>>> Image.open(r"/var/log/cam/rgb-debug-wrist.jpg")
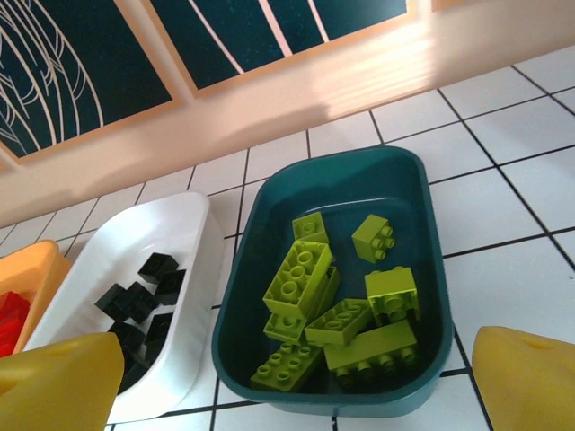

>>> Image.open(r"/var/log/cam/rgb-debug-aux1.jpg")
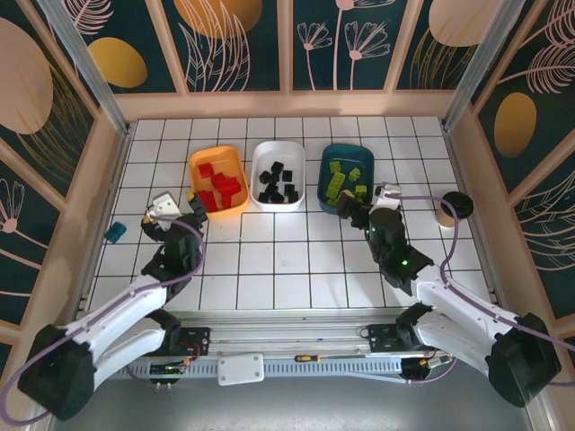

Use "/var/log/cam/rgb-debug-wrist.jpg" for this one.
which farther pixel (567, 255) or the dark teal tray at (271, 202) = dark teal tray at (271, 202)
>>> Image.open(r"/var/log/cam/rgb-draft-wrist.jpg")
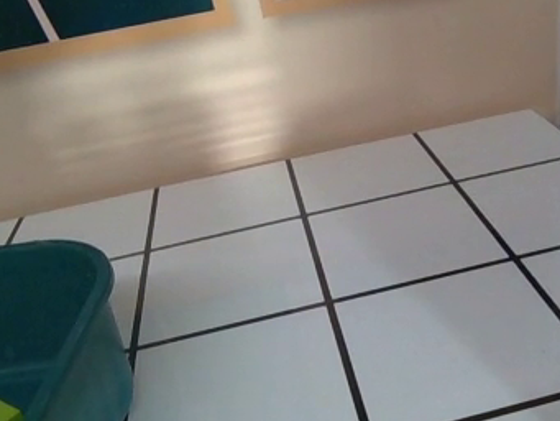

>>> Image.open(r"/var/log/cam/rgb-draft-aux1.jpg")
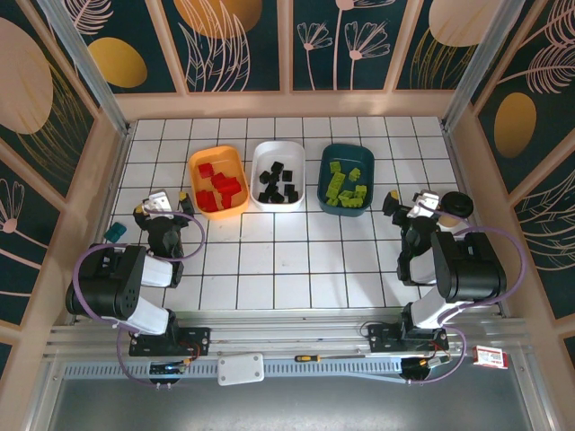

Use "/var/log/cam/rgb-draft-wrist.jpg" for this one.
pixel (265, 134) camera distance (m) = 0.51
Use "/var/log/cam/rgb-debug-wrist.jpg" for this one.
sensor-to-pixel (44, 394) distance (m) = 0.07
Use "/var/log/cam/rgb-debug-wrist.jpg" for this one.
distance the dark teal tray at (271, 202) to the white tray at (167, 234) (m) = 0.15
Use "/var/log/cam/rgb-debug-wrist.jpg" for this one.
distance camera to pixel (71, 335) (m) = 0.35
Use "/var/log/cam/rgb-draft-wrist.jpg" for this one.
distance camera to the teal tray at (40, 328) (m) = 0.31
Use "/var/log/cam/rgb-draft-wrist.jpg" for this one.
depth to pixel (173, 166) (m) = 0.51
